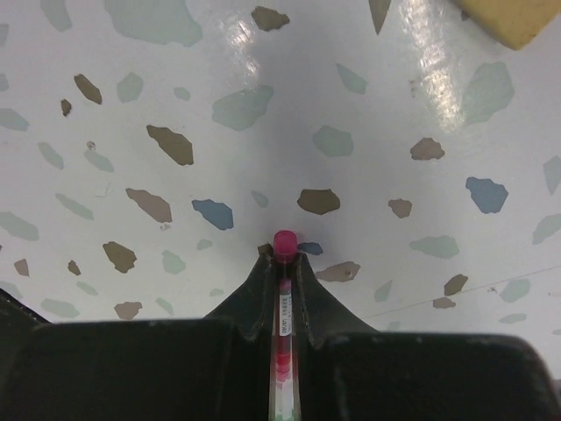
Estimate depth: the spot at pixel [87, 76]. (in inches) Number only.
Answer:
4.3
Depth reading at the spot at pixel [418, 257]? (in inches) Number only.
Answer:
5.7
Is the spot at pixel [235, 294] more in the foreground than the spot at pixel [54, 293]? Write 1 for yes and 0 for no.
Answer:
1
In three-dimensional space, how far apart are the spot at pixel [54, 293] and the spot at pixel [87, 76]? (in inches) Number only.
Answer:
5.0
In this picture, how far from the camera is the spot at pixel [284, 153]? (in inches) Number only.
Answer:
4.8
Which lies at the greater depth: the spot at pixel [60, 193] or the spot at pixel [79, 81]?
Answer:
spot at pixel [60, 193]
I need the actual distance from the spot at pixel [79, 81] to the spot at pixel [235, 294], not the on-screen one. (in inches) Number only.
Answer:
3.4
